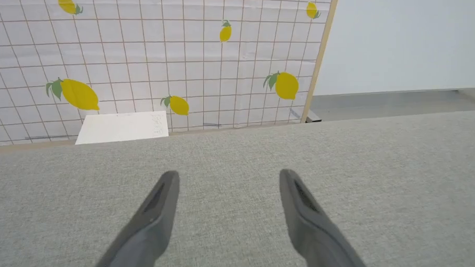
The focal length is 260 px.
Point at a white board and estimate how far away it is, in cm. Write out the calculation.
Position in the image: (137, 125)
Endpoints: (80, 129), (167, 123)
Apparent size = sqrt((167 - 80)^2 + (129 - 123)^2) = 87 px
Physical size: about 20.9 cm
Distance from the camera = focal length * physical size / apparent size = 260 * 20.9 / 87 = 62.5 cm
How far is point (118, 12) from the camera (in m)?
0.549
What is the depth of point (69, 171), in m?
0.204
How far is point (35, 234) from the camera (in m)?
0.153
